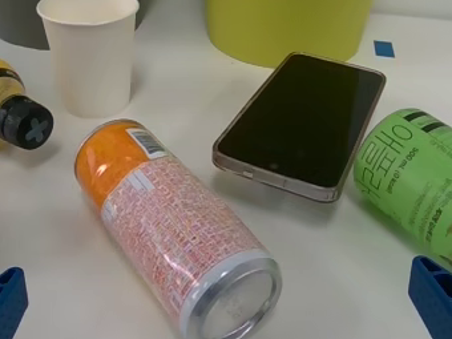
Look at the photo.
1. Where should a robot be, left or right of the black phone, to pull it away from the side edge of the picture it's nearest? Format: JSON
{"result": "left"}
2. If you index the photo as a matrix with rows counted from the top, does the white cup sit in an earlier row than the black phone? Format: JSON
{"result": "yes"}
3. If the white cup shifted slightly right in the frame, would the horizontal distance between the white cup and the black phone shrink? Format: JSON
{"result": "yes"}
